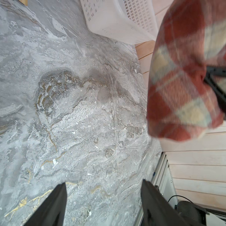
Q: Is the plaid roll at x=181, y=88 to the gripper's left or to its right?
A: Right
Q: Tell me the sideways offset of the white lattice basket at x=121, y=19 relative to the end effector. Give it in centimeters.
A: 3.6 cm to the right
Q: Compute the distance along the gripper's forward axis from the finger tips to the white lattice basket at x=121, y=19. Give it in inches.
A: 9.9 in
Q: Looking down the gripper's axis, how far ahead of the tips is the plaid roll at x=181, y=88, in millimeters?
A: 119 mm
